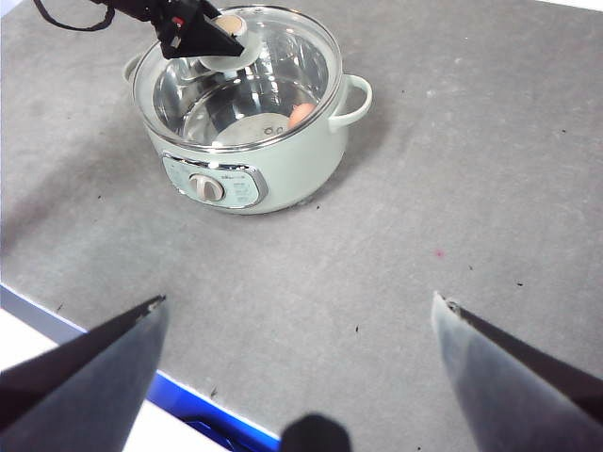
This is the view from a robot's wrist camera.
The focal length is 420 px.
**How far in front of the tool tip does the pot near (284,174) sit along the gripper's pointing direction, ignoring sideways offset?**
0.337 meters

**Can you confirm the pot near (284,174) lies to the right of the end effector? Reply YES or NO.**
NO

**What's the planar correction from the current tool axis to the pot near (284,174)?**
0.026 meters to the left, 0.044 meters down

